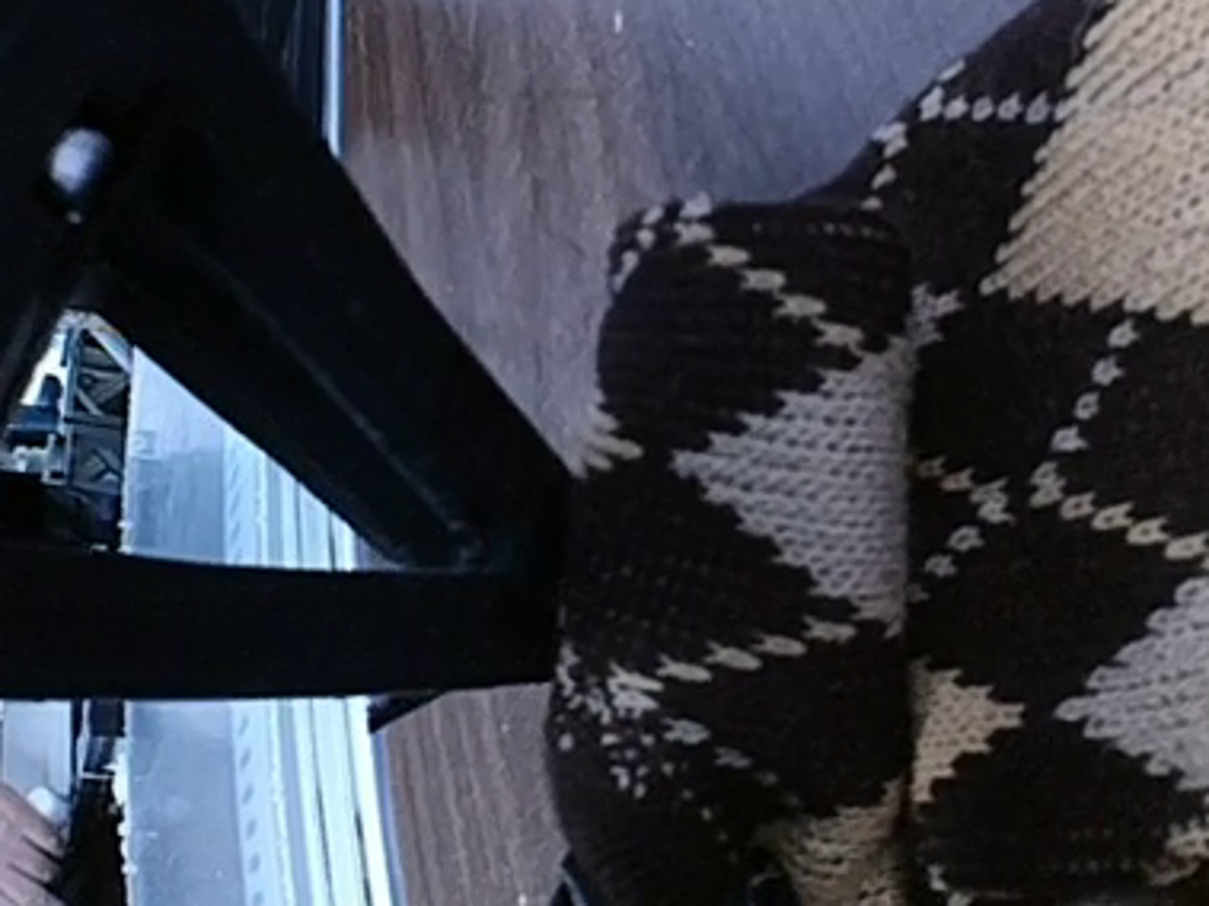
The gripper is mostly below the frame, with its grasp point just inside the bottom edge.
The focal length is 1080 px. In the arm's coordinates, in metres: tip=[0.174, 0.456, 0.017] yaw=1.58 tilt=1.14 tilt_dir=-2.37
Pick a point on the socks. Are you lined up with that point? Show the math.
Socks: pixel (1159, 362)
Spot straight below the gripper: (797, 875)
Gap right in the image ≈ 0.048 m
Gap up in the image ≈ 0.043 m
Image right, in the arm's axes = (cos(yaw), sin(yaw)) = (cos(1.58), sin(1.58)) = (-0.009, 1.000)
Image up, in the arm's axes = (-sin(yaw), cos(yaw)) = (-1.000, -0.009)
Move = gap right * image right + gap up * image up = 0.048 * (-0.009, 1.000) + 0.043 * (-1.000, -0.009) = (-0.043, 0.048) m
New position = tip + move = (0.174, 0.456) + (-0.043, 0.048) = (0.131, 0.504) m
Distance to move = sqrt((-0.043)^2 + 0.048^2) = 0.064 m
Lined up (within 0.02 m)? 0.064 >= 0.02, so no
